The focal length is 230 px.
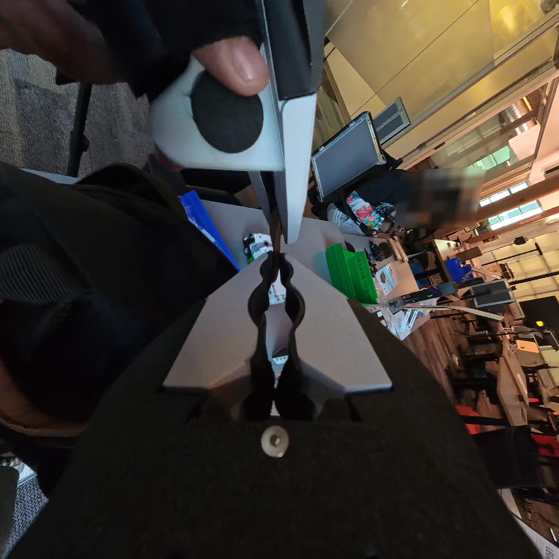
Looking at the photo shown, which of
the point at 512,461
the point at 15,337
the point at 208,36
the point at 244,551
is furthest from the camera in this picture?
the point at 512,461

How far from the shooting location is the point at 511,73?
2.80 m

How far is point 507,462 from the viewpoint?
123.7cm

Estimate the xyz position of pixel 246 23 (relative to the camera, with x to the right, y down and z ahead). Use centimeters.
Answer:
(-1.0, -7.5, 6.9)

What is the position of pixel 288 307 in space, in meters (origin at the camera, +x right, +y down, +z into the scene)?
(0.004, 0.013, 0.110)

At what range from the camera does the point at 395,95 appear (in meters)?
2.49

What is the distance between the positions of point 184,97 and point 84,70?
45mm

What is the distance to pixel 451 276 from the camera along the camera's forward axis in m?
2.83

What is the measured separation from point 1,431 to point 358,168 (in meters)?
1.13

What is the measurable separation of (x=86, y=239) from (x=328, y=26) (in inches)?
96.73

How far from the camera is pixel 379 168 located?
1639mm

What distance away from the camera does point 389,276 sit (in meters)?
1.75

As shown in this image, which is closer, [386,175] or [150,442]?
[150,442]

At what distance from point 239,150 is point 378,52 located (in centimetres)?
282.1

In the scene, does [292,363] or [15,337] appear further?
[15,337]

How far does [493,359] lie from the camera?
160.39 inches

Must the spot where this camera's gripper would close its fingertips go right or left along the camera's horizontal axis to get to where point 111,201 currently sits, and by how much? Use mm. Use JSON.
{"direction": "left", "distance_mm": 102}

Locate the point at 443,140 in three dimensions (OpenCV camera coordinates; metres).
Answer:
(2.486, -2.106, 3.553)

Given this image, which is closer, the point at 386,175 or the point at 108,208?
the point at 108,208

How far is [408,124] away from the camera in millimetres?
1029

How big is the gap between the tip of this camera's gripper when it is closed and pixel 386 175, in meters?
1.66

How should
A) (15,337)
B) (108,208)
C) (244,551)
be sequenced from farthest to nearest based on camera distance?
1. (108,208)
2. (15,337)
3. (244,551)

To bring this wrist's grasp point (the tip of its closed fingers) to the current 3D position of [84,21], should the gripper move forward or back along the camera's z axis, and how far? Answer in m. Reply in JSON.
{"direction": "back", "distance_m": 0.076}

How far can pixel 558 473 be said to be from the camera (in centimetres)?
330.1

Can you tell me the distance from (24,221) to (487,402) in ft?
22.95

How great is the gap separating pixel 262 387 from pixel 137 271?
108mm

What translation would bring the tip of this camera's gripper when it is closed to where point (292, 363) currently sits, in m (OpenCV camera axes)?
(0.005, 0.041, -0.079)
